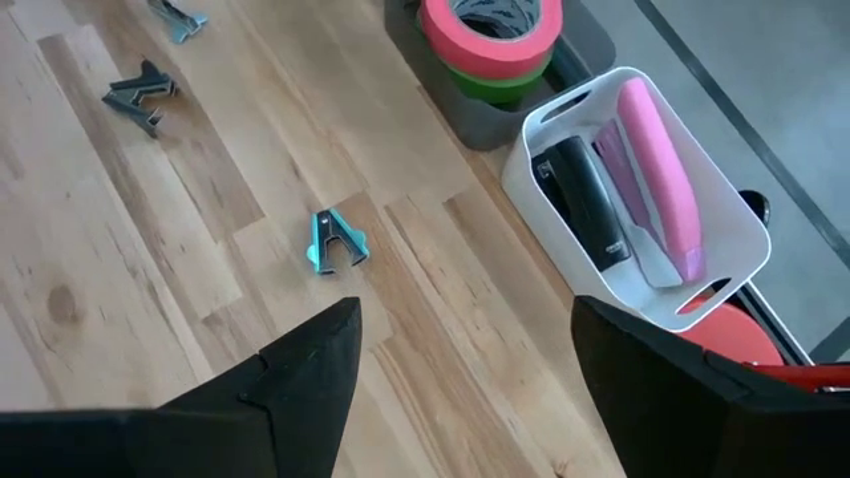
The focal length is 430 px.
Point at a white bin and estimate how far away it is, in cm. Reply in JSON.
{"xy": [724, 237], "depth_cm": 36.1}
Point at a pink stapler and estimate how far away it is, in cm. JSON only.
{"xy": [658, 165], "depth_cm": 34.7}
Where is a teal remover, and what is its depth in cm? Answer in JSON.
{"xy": [334, 242], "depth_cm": 35.5}
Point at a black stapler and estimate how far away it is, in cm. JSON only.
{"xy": [583, 199], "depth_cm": 36.3}
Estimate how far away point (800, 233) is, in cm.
151.6
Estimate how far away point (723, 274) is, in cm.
35.0
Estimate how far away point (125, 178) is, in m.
0.342
